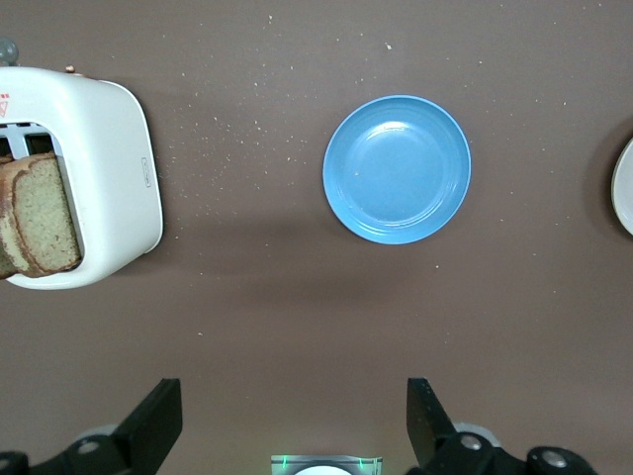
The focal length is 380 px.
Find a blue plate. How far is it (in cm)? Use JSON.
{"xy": [397, 165], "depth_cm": 52.5}
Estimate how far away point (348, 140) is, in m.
0.512
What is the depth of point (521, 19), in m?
0.482
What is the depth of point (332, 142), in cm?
50.2
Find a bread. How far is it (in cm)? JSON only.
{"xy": [38, 237], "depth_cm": 33.7}
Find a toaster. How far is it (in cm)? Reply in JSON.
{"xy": [86, 119], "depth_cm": 37.4}
